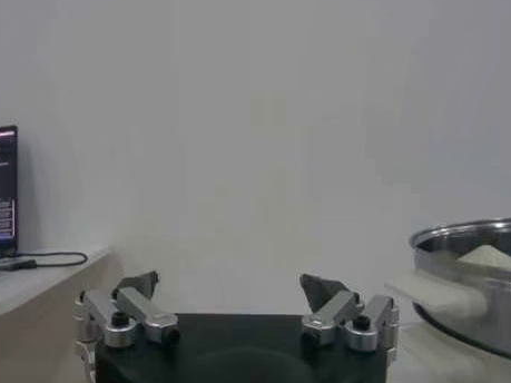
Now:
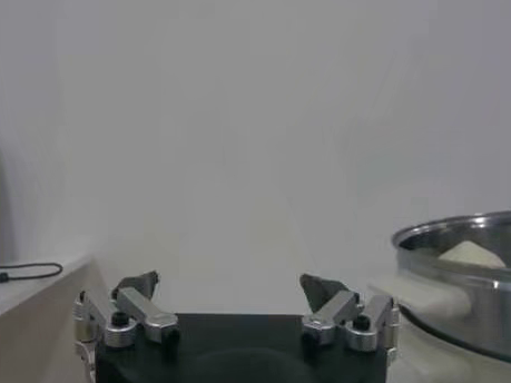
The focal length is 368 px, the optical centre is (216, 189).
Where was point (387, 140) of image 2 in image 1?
[409, 142]
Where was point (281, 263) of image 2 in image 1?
[297, 261]
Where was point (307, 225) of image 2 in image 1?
[325, 224]
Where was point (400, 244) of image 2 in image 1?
[418, 245]
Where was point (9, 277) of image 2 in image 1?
[37, 264]
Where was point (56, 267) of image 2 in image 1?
[81, 257]
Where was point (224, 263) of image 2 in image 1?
[241, 259]
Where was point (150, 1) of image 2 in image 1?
[177, 1]
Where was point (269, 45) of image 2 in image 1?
[293, 45]
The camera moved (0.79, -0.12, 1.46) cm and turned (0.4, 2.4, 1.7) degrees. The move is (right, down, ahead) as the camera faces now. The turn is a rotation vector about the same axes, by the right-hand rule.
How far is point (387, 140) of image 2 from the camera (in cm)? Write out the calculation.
Same point in image 1: (409, 142)
Lens distortion: small
With the camera's turn undone = (409, 142) rotated by (-0.4, -2.4, -1.7) degrees = (388, 140)
Parallax in x = 388 - 387 = 1 px, too small to triangulate
Depth by eye ≈ 65.9 cm
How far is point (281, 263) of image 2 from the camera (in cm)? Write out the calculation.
Same point in image 1: (297, 261)
Lens distortion: small
With the camera's turn undone = (297, 261) rotated by (-0.4, -2.4, -1.7) degrees = (283, 261)
Parallax in x = 283 - 281 = 2 px, too small to triangulate
Depth by eye ≈ 68.1 cm
